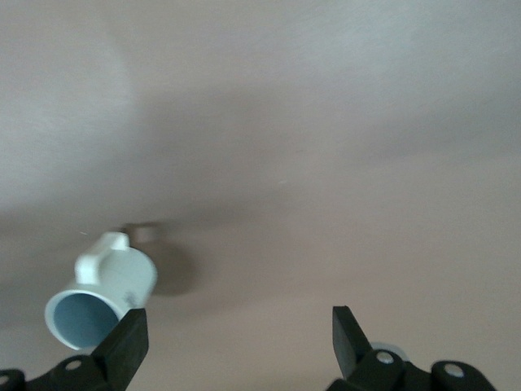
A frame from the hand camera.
Question: need to line the fingers up with the cup, which way, left or right? Answer in a sentence.
Answer: With the gripper as reference, the cup sits to the left.

Question: I need the approach-axis distance from the fingertips to the cup. Answer in centimetres. Answer in a sentence.
Answer: The forward distance from the fingertips along the approach axis to the cup is 16.8 cm.

